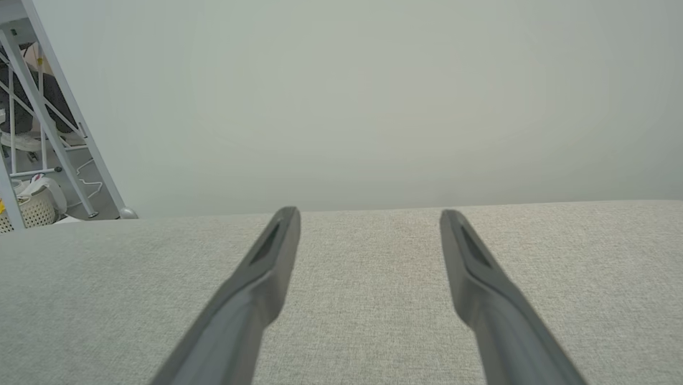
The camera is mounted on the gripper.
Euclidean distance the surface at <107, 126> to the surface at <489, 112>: 698 millimetres
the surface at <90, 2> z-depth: 578 millimetres
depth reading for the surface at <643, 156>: 471 millimetres
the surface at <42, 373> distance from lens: 264 millimetres
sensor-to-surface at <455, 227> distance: 97 millimetres
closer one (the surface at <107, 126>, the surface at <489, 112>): The surface at <489, 112>
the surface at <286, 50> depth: 533 millimetres
